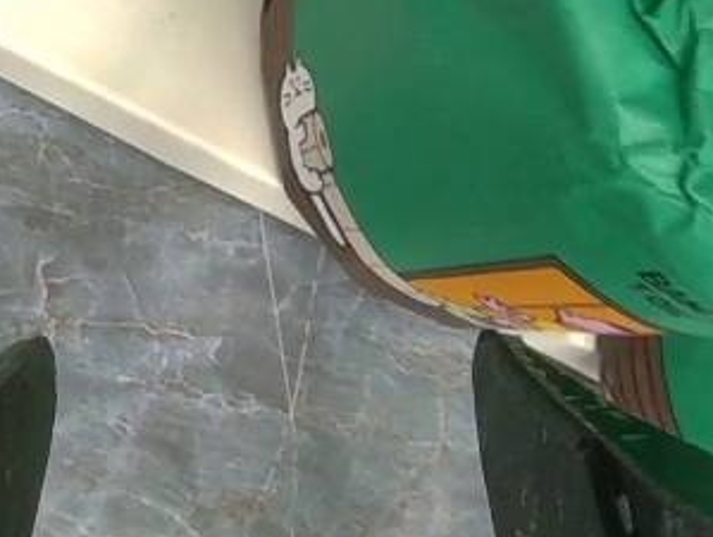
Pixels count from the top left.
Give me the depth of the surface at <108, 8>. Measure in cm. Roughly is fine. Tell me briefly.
Looking through the camera, the surface at <108, 8> is about 20 cm away.

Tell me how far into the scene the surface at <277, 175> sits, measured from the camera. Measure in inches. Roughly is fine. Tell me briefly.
The surface at <277, 175> lies at roughly 9 in from the camera.

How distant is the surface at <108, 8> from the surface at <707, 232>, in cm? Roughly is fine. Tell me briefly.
Straight-line distance, the surface at <707, 232> to the surface at <108, 8>: 14 cm.

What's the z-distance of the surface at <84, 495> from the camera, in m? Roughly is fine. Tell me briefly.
Looking through the camera, the surface at <84, 495> is about 0.22 m away.

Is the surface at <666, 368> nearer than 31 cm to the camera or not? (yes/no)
yes

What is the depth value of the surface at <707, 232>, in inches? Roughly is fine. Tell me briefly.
The surface at <707, 232> is at a depth of 5 in.

